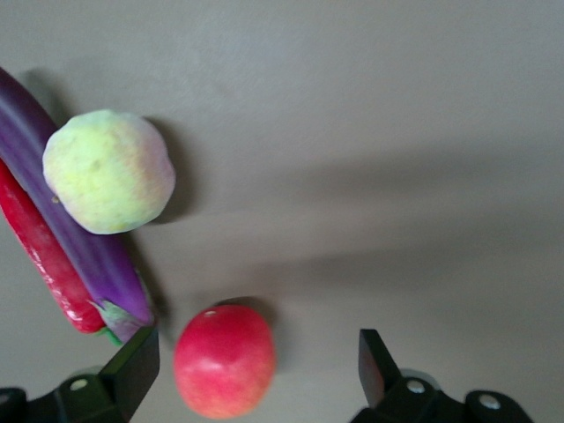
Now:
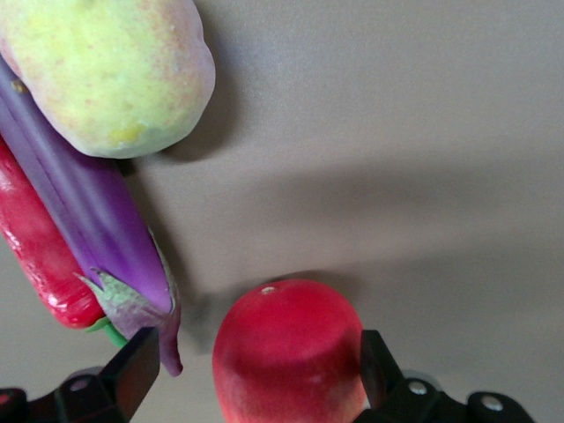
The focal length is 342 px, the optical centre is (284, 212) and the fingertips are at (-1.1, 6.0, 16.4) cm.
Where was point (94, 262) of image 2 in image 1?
[100, 293]
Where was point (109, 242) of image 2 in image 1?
[108, 281]
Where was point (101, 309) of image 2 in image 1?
[104, 322]
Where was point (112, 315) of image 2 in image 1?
[111, 326]
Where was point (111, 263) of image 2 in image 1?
[110, 294]
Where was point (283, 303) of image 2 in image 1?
[215, 324]
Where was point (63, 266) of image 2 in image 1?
[79, 293]
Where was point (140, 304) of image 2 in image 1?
[129, 319]
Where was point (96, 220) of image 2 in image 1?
[101, 268]
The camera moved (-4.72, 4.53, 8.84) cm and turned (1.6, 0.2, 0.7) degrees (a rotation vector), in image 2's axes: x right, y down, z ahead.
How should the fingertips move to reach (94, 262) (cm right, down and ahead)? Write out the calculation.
Match in image 1: (100, 293)
Lens distortion: small
Without the rotation = (100, 293) rotated by (-1.6, -0.2, -0.7) degrees = (98, 306)
Shift in y = 306 − 262 = 44 px
Pixels from centre = 306 − 212 = 94 px
Depth = (focal length × move down − pixels from centre × move ahead) / shift = (342 × 4.53 − 94 × 8.84) / 44 = (1549.26 − 830.96) / 44 = 718.3 / 44 = 16.3 cm
Right of the camera = (x − centre x) × depth / focal length = (94 − 284) × 16.3 / 342 = -9.1 cm
Down from the camera = (y − centre y) × depth / focal length = (262 − 212) × 16.3 / 342 = 2.4 cm
Offset = (right, down, depth) − fingertips = (-9.1, 2.4, 16.3) − (-1.1, 6.0, 16.4) = (-8.0, -3.6, -0.1) cm
Between the fingers? no
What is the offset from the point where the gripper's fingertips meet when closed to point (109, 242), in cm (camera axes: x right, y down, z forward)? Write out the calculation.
Match in image 1: (108, 281)
Lens distortion: small
Without the rotation = (108, 281) rotated by (-1.6, -0.2, -0.7) degrees = (106, 293)
Shift in y = 293 − 242 = 51 px
Pixels from centre = 293 − 212 = 81 px
Depth = (focal length × move down − pixels from centre × move ahead) / shift = (342 × 4.53 − 81 × 8.84) / 51 = (1549.26 − 716.04) / 51 = 833.22 / 51 = 16.3 cm
Right of the camera = (x − centre x) × depth / focal length = (109 − 284) × 16.3 / 342 = -8.3 cm
Down from the camera = (y − centre y) × depth / focal length = (242 − 212) × 16.3 / 342 = 1.4 cm
Offset = (right, down, depth) − fingertips = (-8.3, 1.4, 16.3) − (-1.1, 6.0, 16.4) = (-7.2, -4.6, -0.1) cm
Between the fingers? no
